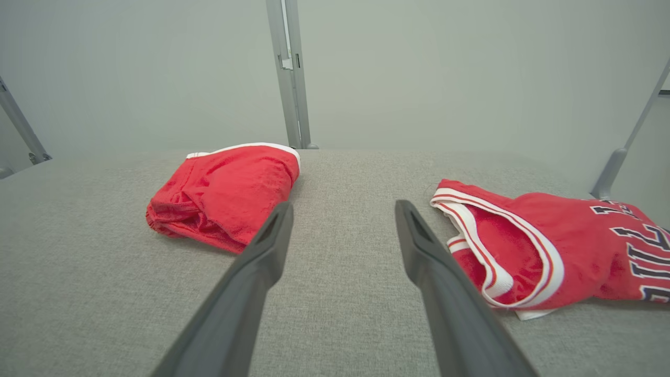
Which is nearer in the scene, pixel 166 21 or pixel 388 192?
pixel 388 192

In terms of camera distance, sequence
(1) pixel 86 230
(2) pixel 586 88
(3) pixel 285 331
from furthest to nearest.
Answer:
(2) pixel 586 88 → (1) pixel 86 230 → (3) pixel 285 331

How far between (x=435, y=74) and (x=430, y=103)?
0.078 m

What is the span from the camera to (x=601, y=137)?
2.362ft

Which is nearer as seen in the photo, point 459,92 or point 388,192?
point 388,192

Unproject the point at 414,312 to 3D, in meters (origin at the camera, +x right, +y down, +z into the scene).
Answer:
(0.064, 0.098, 0.205)

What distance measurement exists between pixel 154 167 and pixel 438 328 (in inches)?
20.32

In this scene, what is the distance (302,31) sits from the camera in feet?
2.213

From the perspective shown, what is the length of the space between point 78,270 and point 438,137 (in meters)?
0.815

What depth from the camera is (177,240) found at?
0.910 ft

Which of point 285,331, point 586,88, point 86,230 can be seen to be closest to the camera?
point 285,331

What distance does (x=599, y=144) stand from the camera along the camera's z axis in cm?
73.1

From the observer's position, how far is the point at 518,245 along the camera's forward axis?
0.229 meters

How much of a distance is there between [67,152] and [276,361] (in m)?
1.286

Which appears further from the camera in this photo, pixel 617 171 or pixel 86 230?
pixel 617 171

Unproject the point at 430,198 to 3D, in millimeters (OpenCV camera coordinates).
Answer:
(120, 12, 324)

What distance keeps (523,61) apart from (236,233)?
80.3 cm

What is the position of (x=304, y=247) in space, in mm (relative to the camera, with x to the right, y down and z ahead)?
(-30, 60, 262)

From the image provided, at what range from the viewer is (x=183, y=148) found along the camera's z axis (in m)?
0.886

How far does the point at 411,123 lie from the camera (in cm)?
77.1

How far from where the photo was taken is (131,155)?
514 millimetres

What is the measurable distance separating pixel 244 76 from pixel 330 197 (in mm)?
588

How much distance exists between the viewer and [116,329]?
0.664 feet
